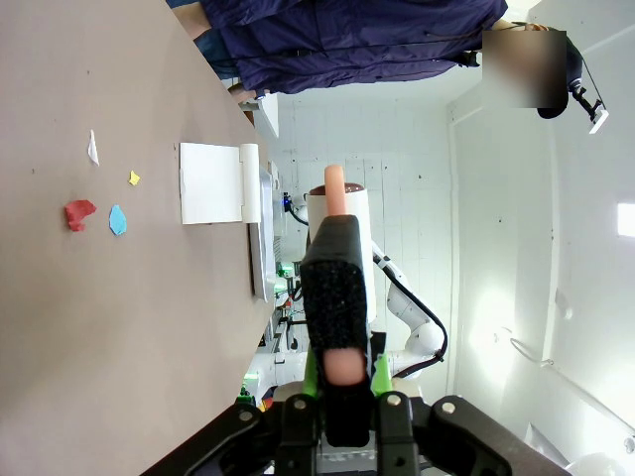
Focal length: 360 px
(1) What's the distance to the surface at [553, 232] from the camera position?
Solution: Maybe 2.231 m.
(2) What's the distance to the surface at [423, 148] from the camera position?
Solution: Maybe 4.125 m.
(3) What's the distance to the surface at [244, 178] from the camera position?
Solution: Maybe 0.471 m.
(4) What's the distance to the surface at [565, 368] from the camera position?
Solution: Maybe 2.033 m.
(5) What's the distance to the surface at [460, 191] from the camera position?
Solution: Maybe 3.928 m.
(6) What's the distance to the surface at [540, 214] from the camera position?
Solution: Maybe 2.405 m.
